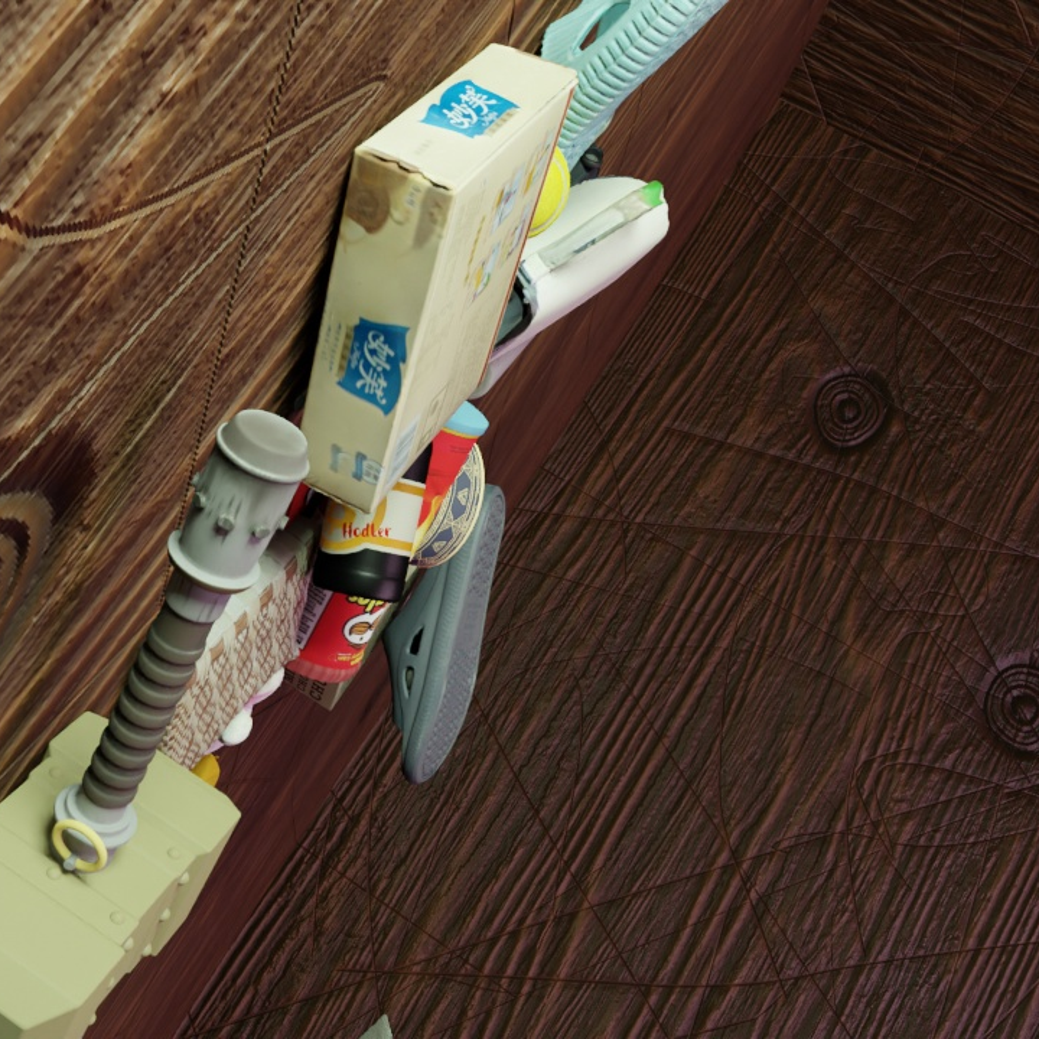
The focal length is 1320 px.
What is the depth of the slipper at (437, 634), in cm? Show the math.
Opposite edges: (486, 486), (433, 775)
True size across the view ≈ 25.3 cm
Size in the image = √((486 - 433)² + (775 - 486)²) = 294 px
Distance from the camera = focal length × true size / size in the image = 1320 × 25.3 / 294 = 113.6 cm
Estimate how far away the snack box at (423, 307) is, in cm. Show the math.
Opposite edges: (491, 44), (343, 502)
True size across the view ≈ 25.5 cm
Size in the image = √((491 - 343)² + (502 - 44)²) = 481 px
Distance from the camera = focal length × true size / size in the image = 1320 × 25.5 / 481 = 70.0 cm
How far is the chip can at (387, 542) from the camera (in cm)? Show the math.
Opposite edges: (487, 425), (288, 664)
True size across the view ≈ 22.0 cm
Size in the image = √((487 - 288)² + (664 - 425)²) = 311 px
Distance from the camera = focal length × true size / size in the image = 1320 × 22.0 / 311 = 93.4 cm
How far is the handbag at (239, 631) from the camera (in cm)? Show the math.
Opposite edges: (314, 524), (178, 763)
True size across the view ≈ 17.2 cm
Size in the image = √((314 - 178)² + (763 - 524)²) = 275 px
Distance from the camera = focal length × true size / size in the image = 1320 × 17.2 / 275 = 82.6 cm
